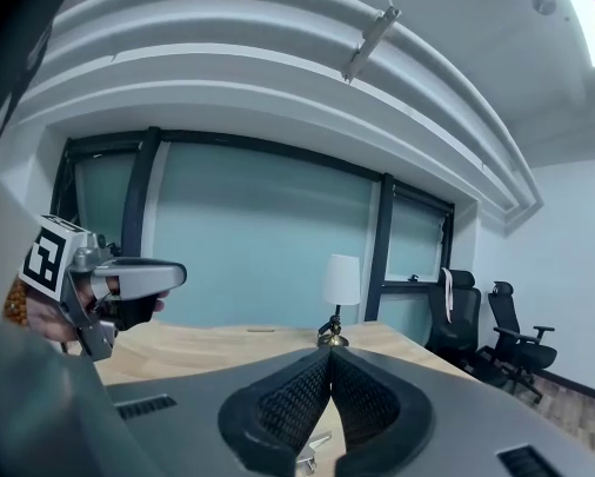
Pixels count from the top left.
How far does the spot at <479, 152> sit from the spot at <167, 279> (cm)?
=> The distance is about 175.3 centimetres.
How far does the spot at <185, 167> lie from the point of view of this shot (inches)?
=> About 42.7 inches.
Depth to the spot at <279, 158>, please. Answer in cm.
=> The spot at <279, 158> sits about 120.0 centimetres away.
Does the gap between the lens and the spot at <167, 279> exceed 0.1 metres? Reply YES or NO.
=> YES.
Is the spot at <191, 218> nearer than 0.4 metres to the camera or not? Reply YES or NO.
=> NO.
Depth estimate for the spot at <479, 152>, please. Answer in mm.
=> The camera is 857 millimetres from the spot at <479, 152>.
